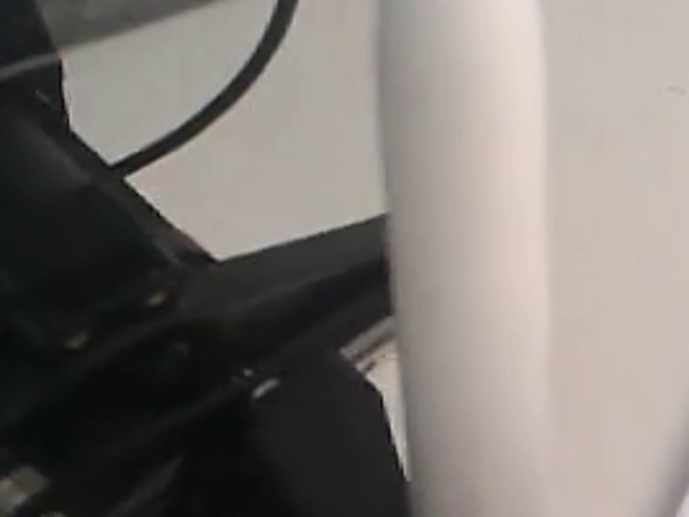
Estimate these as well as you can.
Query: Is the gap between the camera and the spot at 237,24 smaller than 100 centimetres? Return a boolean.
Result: True
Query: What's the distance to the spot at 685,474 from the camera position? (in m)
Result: 0.392 metres.
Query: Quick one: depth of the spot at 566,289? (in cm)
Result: 46.4 centimetres.
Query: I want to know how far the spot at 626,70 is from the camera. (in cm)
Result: 52.6 centimetres.
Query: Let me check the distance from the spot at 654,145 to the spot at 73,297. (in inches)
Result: 15.2 inches.
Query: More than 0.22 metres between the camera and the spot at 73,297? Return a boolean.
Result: False
